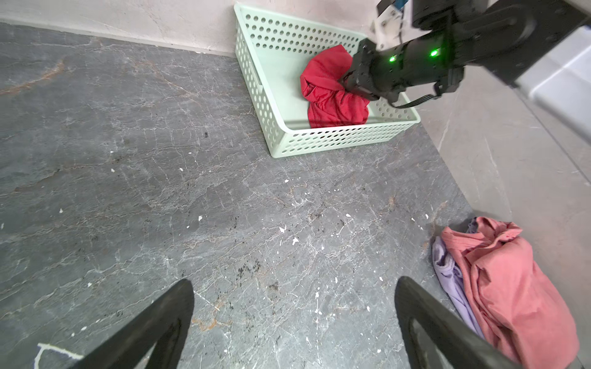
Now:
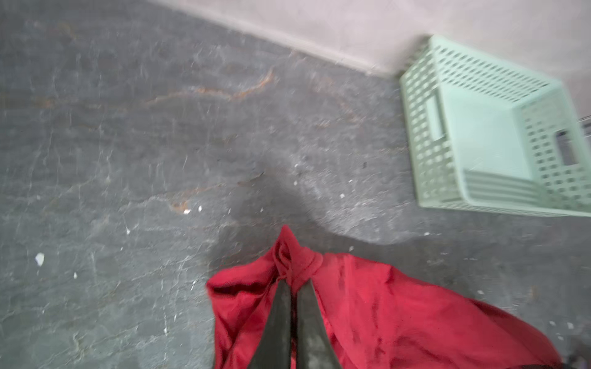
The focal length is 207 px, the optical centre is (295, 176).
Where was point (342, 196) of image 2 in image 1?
[180, 169]
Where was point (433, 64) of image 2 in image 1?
[241, 29]
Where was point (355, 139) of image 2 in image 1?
[190, 112]
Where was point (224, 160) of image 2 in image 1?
out of view
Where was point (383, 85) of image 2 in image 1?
[217, 61]
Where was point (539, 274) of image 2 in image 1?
[394, 185]
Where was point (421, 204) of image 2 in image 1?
[273, 156]
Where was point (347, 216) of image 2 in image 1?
[190, 187]
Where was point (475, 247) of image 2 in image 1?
[336, 179]
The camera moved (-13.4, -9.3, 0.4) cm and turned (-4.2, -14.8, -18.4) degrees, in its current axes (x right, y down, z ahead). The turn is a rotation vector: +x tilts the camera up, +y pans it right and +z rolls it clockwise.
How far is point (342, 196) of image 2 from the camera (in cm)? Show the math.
Same point in image 1: (180, 169)
Lens distortion: small
Without the rotation = (180, 169) rotated by (4.2, 14.8, 18.4) degrees = (250, 130)
Shift in x = 250 − 342 = -92 px
Pixels from centre = 250 − 295 = -45 px
Depth = (focal length × move right − pixels from centre × move ahead) ÷ shift = (207 × (-13.4) − (-45) × 0.4) ÷ (-92) = (-2773.8 − (-18)) ÷ (-92) = -2755.8 ÷ (-92) = 30.0 cm
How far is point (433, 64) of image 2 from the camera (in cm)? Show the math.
Same point in image 1: (241, 29)
Lens distortion: small, but non-square pixels can throw off triangulation
Depth ≈ 31.4 cm
